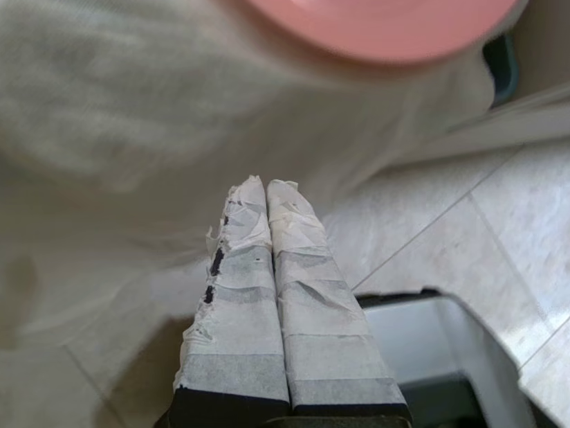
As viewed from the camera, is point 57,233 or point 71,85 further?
point 57,233

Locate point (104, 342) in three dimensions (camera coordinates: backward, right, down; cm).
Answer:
(-62.3, -26.3, 18.7)

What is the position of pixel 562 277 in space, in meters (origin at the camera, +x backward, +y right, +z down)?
(-0.948, 0.538, 0.125)

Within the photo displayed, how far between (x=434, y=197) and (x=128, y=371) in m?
0.593

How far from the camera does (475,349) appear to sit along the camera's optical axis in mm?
570

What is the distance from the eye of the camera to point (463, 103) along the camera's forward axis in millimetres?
301

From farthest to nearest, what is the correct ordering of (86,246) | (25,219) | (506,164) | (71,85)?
(506,164), (86,246), (25,219), (71,85)

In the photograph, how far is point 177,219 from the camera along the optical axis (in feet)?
0.988

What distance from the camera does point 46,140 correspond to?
8.02 inches

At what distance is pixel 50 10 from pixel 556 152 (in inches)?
38.82

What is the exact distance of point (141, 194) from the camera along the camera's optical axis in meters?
0.256

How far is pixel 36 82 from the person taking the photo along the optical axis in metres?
0.188

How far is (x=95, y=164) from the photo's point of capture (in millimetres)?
225

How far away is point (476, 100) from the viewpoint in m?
0.307

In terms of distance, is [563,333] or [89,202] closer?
[89,202]

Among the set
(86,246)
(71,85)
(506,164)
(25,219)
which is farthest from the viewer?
(506,164)

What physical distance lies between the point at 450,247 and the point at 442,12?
0.663 m

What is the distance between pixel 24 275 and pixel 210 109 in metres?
0.175

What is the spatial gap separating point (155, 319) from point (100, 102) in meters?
0.504

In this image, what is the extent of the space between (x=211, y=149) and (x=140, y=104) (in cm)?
4.4

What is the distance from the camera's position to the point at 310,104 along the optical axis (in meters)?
0.236

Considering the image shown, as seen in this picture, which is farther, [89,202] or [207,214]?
[207,214]

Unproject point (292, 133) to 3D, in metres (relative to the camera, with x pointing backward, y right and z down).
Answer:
(-0.252, 0.004, -0.044)
